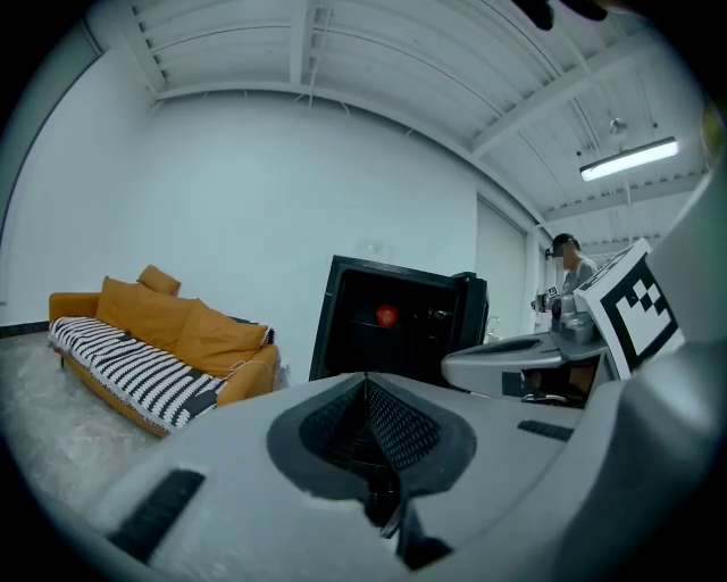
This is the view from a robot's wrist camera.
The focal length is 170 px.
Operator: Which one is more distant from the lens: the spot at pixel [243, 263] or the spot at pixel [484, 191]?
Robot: The spot at pixel [484, 191]
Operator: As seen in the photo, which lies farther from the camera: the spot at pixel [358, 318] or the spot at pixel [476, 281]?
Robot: The spot at pixel [358, 318]
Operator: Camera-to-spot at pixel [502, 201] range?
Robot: Roughly 1.804 m
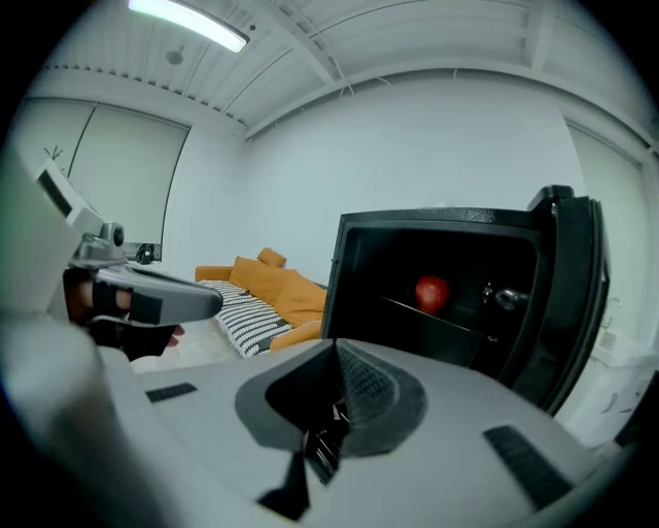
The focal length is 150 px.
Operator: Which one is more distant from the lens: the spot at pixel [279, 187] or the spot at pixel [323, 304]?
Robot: The spot at pixel [279, 187]
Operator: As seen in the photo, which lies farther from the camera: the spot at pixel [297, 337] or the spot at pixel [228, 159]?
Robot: The spot at pixel [228, 159]
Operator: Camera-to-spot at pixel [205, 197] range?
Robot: Roughly 1.880 m
